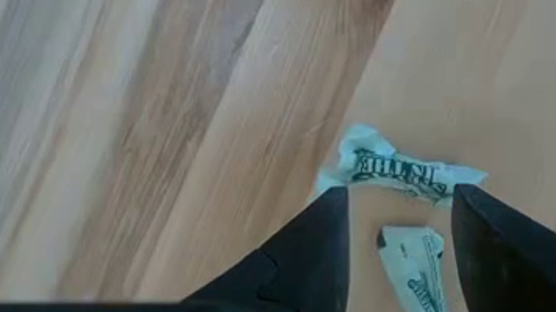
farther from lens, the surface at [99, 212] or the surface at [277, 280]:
The surface at [99, 212].
